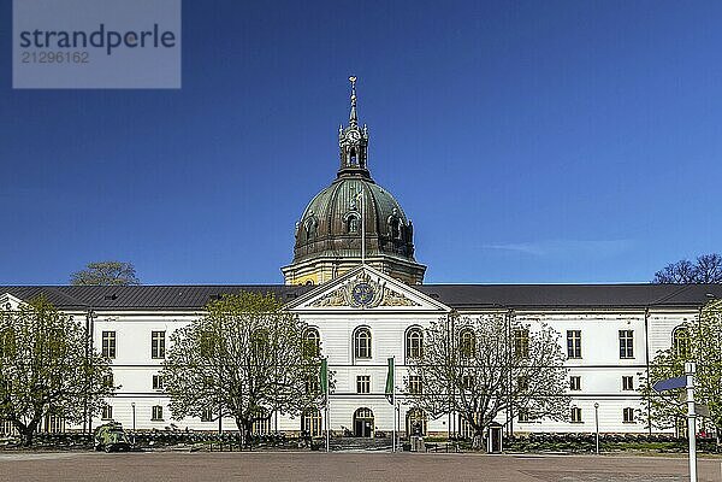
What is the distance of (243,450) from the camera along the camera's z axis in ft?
237

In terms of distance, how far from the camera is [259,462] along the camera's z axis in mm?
56812

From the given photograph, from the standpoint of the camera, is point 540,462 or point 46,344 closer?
point 540,462

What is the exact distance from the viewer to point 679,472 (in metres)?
49.2

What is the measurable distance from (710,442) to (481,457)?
19.4m

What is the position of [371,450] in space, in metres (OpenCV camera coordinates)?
(0.69, 14.18, 75.06)

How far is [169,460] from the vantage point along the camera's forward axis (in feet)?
188

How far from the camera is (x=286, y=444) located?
3019 inches

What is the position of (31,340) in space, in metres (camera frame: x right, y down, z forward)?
(-23.50, 7.09, 78.88)

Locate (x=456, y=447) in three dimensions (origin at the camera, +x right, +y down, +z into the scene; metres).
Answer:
(6.43, 13.87, 74.25)

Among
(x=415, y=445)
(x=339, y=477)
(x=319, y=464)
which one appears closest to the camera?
(x=339, y=477)

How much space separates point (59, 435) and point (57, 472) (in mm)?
32506

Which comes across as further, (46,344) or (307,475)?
(46,344)

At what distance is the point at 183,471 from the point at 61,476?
18.5 feet

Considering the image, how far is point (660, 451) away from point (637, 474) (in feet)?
76.0

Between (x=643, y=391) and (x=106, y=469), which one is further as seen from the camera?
(x=643, y=391)

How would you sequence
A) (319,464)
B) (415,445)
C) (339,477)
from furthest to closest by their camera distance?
(415,445)
(319,464)
(339,477)

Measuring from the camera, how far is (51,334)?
79.5 metres

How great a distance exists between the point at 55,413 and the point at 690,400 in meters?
57.3

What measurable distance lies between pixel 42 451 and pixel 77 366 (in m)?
10.9

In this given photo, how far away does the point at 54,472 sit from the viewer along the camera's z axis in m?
46.2

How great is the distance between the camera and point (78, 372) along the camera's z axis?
79312mm

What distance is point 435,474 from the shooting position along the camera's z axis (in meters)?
46.7
